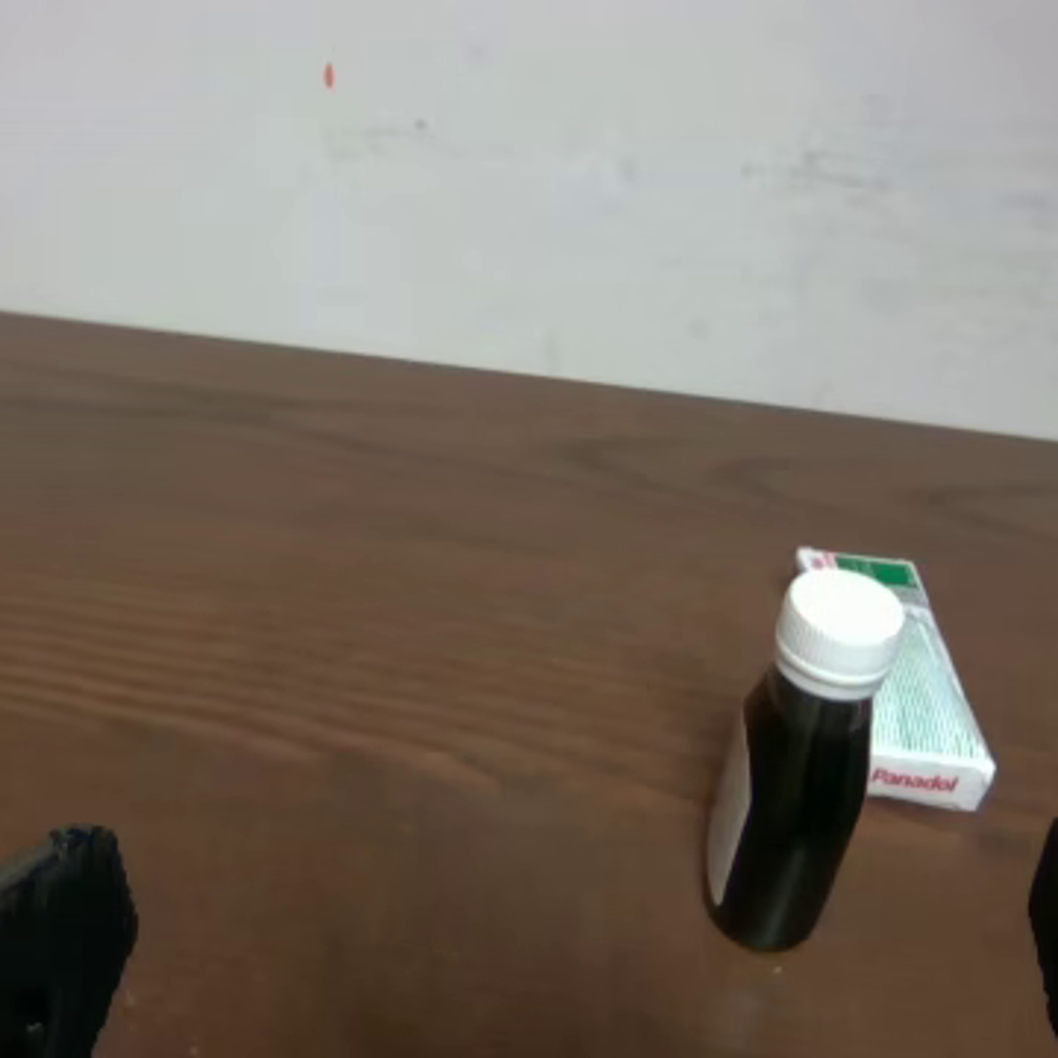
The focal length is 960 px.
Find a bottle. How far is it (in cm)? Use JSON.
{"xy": [792, 794], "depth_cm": 24.7}
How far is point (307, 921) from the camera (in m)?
0.27
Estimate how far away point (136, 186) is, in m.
0.59
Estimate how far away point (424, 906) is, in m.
0.28
